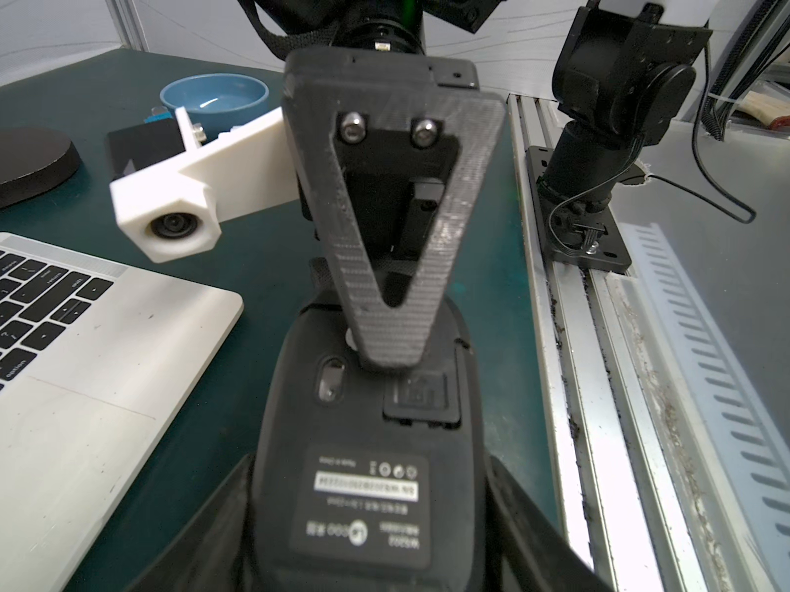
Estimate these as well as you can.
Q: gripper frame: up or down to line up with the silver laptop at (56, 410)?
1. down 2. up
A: 1.
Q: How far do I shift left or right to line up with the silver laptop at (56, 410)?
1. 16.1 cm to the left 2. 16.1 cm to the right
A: 1.
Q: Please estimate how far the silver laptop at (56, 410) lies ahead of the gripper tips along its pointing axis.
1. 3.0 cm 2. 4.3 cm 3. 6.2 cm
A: 3.
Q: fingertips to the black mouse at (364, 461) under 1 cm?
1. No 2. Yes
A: 1.
